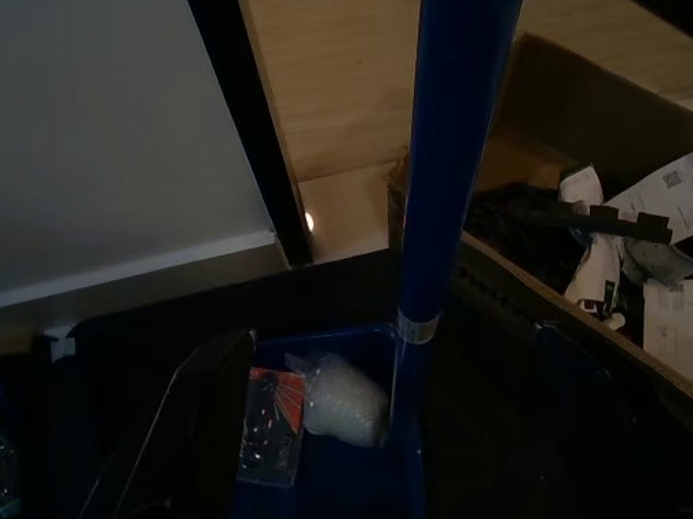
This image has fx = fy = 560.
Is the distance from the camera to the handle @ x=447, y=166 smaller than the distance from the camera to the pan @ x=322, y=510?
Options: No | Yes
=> Yes
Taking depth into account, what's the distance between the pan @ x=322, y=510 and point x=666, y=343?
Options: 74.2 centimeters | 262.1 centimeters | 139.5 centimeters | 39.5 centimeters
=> 39.5 centimeters
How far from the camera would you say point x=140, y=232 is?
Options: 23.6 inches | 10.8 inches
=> 23.6 inches
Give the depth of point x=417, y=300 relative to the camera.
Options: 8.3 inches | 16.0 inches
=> 8.3 inches
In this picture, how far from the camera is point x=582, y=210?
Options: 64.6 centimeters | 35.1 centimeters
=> 64.6 centimeters
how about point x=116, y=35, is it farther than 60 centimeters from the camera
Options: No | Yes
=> No
